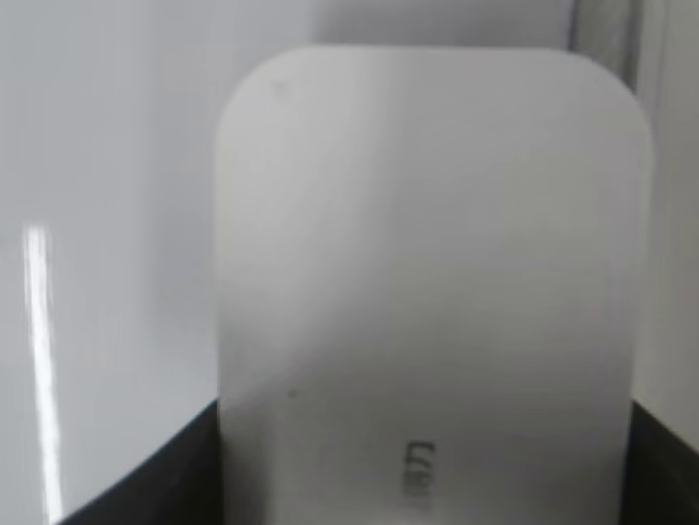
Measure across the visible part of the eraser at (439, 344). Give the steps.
True size ≈ 5.9 cm
Edges: (220, 344), (634, 344)
Size in pixels = 634 - 220 = 414 px
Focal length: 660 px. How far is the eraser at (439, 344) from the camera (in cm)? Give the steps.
Depth = focal length * true size / size in pixels = 660 * 5.9 / 414 = 9.4 cm
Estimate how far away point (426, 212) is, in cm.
8.9
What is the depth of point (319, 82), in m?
0.088
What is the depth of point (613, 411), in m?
0.094
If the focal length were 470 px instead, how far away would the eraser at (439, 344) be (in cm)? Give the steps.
Depth = focal length * true size / size in pixels = 470 * 5.9 / 414 = 6.7 cm
